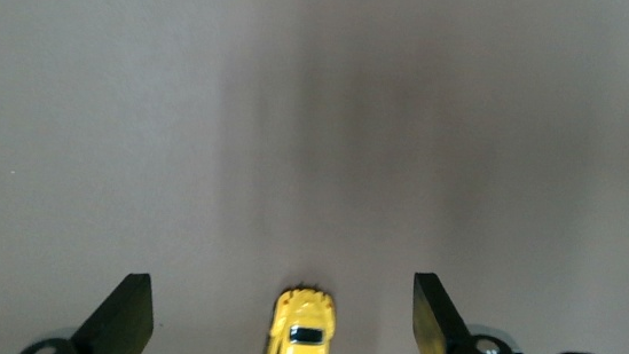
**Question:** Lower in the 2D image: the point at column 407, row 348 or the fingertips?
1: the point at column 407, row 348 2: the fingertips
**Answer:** 1

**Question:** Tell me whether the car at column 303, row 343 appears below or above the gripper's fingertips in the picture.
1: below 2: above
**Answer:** 1

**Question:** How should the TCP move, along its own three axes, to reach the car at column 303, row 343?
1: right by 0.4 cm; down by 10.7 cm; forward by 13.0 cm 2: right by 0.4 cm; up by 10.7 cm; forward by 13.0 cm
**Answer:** 1

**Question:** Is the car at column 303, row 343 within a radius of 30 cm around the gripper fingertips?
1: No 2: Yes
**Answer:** 2

